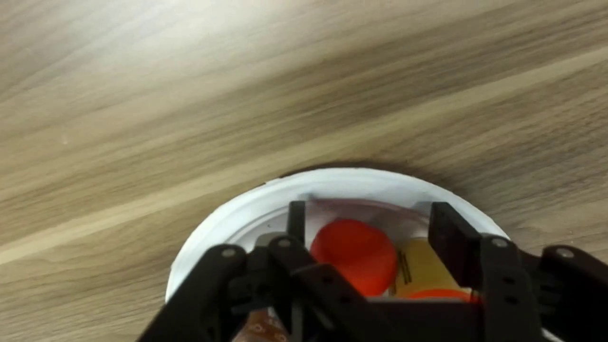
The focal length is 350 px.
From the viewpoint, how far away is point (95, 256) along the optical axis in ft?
0.723

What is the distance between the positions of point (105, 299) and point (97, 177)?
9.0 centimetres

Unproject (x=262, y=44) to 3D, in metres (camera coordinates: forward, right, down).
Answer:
(0.168, -0.021, -0.062)

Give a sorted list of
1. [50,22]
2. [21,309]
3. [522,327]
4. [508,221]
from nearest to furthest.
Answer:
[522,327] → [50,22] → [508,221] → [21,309]

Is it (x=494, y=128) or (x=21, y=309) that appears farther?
(x=21, y=309)

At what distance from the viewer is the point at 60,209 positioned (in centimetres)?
20.8

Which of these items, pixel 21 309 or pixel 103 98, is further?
pixel 21 309

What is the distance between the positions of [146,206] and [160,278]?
0.052m

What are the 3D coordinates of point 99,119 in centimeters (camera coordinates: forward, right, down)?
(18.6, -11.0, -2.9)

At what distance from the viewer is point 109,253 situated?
219mm

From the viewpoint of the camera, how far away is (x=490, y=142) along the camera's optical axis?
0.597ft

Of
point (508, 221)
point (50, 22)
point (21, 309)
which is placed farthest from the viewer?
point (21, 309)

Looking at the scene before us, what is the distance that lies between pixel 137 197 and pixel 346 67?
0.455 feet

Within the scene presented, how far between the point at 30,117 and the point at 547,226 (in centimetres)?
29.3

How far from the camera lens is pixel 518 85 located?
17.0 centimetres

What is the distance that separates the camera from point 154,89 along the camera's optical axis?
17.9 cm

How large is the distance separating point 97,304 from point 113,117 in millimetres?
135

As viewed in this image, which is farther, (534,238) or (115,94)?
(534,238)

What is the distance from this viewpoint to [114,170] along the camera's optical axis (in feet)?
0.646

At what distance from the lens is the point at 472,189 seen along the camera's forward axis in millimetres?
192

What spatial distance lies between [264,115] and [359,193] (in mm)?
63

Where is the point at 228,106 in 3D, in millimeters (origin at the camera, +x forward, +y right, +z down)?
(181, -40, -34)

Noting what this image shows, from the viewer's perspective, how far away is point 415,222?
0.630 feet
